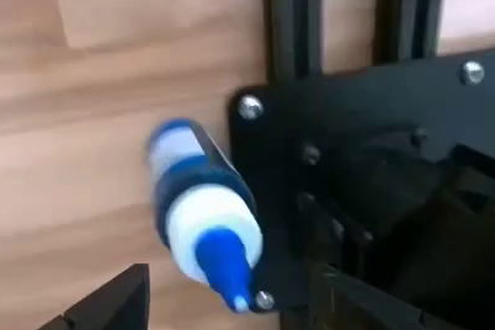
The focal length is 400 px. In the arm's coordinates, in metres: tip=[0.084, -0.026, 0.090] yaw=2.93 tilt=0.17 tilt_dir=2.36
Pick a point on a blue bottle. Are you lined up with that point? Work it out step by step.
Blue bottle: pixel (205, 203)
Spot straight below the gripper: (230, 278)
Gap right in the image ~ -0.004 m
Gap up in the image ~ 0.014 m
Image right, in the arm's axes = (cos(yaw), sin(yaw)) = (cos(2.93), sin(2.93)) = (-0.978, 0.210)
Image up, in the arm's axes = (-sin(yaw), cos(yaw)) = (-0.210, -0.978)
Move = gap right * image right + gap up * image up = -0.004 * (-0.978, 0.210) + 0.014 * (-0.210, -0.978) = (0.001, -0.015) m
Target = tip + move = (0.084, -0.026) + (0.001, -0.015) = (0.085, -0.041) m
Length of the move = sqrt(0.001**2 + (-0.015)**2) = 0.015 m
Lined up (within 0.02 m)? 0.015 < 0.02, so yes
